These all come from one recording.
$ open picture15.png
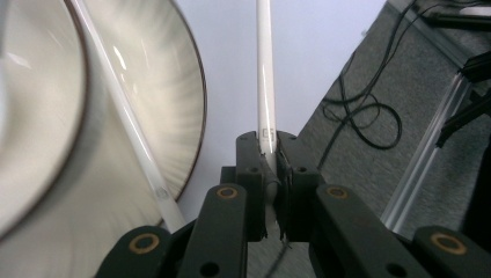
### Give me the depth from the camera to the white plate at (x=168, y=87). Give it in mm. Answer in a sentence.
The distance from the camera to the white plate at (x=168, y=87) is 142 mm.

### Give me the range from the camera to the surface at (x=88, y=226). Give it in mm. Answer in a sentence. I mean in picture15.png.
Looking through the camera, the surface at (x=88, y=226) is about 126 mm away.

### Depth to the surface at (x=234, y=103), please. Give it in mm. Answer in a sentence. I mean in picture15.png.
As far as I can tell, the surface at (x=234, y=103) is 164 mm from the camera.

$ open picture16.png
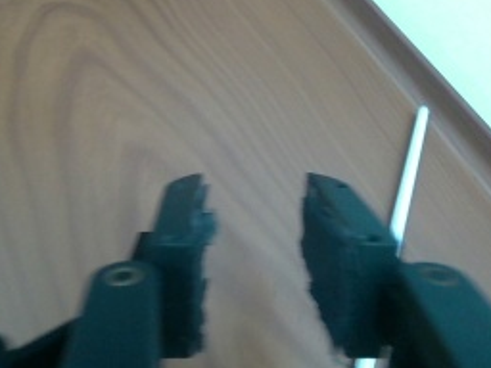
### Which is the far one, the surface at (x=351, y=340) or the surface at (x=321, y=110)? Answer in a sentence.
In terms of distance to the camera, between the surface at (x=351, y=340) and the surface at (x=321, y=110) the larger belongs to the surface at (x=321, y=110).

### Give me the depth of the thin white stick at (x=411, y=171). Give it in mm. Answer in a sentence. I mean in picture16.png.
The scene depth at the thin white stick at (x=411, y=171) is 173 mm.

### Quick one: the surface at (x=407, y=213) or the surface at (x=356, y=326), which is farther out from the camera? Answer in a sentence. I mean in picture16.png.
Between the surface at (x=356, y=326) and the surface at (x=407, y=213), the object deeper in the scene is the surface at (x=407, y=213).

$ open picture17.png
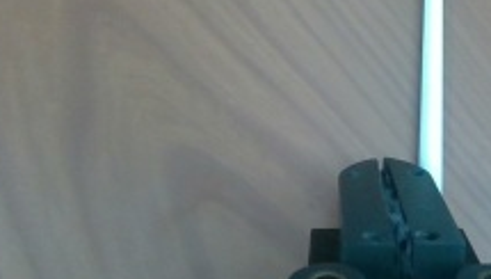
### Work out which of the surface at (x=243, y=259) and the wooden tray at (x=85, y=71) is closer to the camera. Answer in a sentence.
Of the surface at (x=243, y=259) and the wooden tray at (x=85, y=71), nearest the camera position is the surface at (x=243, y=259).

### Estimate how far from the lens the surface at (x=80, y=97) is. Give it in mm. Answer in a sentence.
Seen from the camera, the surface at (x=80, y=97) lies at a depth of 134 mm.

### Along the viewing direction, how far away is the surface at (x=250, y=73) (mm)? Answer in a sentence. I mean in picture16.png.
From the lens, the surface at (x=250, y=73) is about 187 mm away.

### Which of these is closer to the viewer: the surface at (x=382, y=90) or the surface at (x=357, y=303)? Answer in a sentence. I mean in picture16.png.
Between the surface at (x=382, y=90) and the surface at (x=357, y=303), the one closer to the camera is the surface at (x=357, y=303).

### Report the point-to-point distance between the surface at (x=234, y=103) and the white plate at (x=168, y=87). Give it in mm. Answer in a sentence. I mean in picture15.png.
The estimated distance from the white plate at (x=168, y=87) to the surface at (x=234, y=103) is 43 mm.

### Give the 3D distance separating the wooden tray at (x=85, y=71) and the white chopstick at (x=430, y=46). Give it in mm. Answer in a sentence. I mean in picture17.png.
From the wooden tray at (x=85, y=71) to the white chopstick at (x=430, y=46) it is 86 mm.

